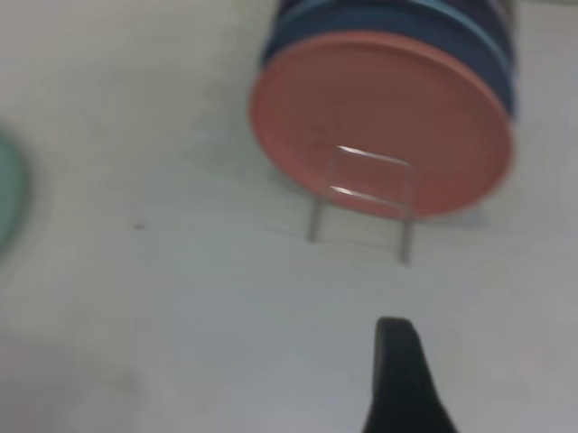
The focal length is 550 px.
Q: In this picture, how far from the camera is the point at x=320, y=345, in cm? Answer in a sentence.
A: Its depth is about 46.2cm.
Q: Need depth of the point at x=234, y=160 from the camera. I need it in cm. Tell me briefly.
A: Estimated at 54.2cm.
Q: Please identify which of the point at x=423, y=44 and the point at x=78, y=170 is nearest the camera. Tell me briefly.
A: Going with the point at x=423, y=44.
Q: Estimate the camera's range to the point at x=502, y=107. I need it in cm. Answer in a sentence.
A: I'd estimate 37.6cm.
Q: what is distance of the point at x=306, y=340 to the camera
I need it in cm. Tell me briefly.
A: Somewhere near 46.4cm.
